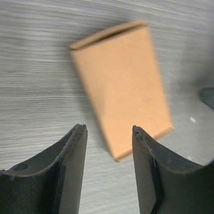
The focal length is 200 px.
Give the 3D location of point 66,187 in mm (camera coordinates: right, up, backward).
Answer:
(-16, -33, -82)

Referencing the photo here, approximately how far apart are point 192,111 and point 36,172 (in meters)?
0.272

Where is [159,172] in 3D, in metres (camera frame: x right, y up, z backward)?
(0.018, -0.022, -0.065)

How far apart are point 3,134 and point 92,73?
0.344 ft

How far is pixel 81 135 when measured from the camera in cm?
12.4

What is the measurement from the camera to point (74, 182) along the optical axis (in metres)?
0.097

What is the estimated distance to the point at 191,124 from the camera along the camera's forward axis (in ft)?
0.965

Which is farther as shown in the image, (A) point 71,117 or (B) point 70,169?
(A) point 71,117

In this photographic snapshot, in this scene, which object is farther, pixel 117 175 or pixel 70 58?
pixel 117 175

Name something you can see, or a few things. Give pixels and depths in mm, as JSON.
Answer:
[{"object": "paper box", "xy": [123, 85], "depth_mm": 202}]

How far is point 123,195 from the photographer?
0.882 feet

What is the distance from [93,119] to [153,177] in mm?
162

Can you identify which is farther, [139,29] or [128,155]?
[128,155]

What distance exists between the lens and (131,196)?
27.5 cm

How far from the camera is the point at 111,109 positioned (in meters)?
0.203

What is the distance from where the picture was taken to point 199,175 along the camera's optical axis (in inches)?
1.63

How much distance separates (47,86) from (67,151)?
0.404 ft

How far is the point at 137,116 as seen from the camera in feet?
0.710
